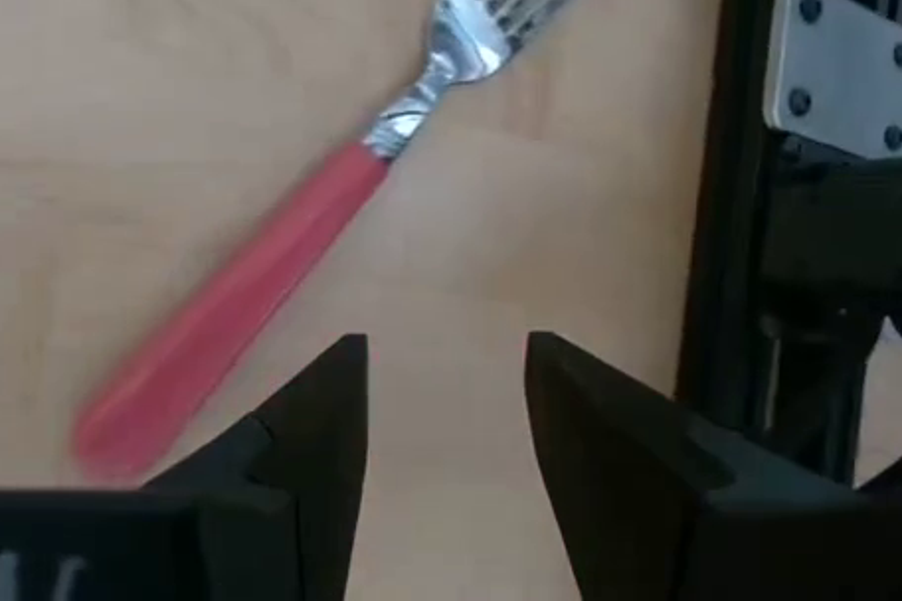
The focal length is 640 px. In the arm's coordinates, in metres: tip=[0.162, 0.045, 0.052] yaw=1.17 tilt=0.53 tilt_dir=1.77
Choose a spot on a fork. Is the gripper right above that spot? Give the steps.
Fork: at (339, 204)
Where the gripper would land: (318, 303)
Offset right in the image ~ 0.004 m
Offset up in the image ~ 0.026 m
Image right, in the arm's axes = (cos(yaw), sin(yaw)) = (cos(1.17), sin(1.17)) = (0.390, 0.921)
Image up, in the arm's axes = (-sin(yaw), cos(yaw)) = (-0.921, 0.390)
Move = offset right * image right + offset up * image up = 0.004 * (0.390, 0.921) + 0.026 * (-0.921, 0.390) = (-0.022, 0.014) m
New position = tip + move = (0.162, 0.045) + (-0.022, 0.014) = (0.140, 0.059) m
Distance to move = sqrt((-0.022)**2 + 0.014**2) = 0.026 m
Lined up (within 0.02 m)? 0.026 >= 0.02, so no
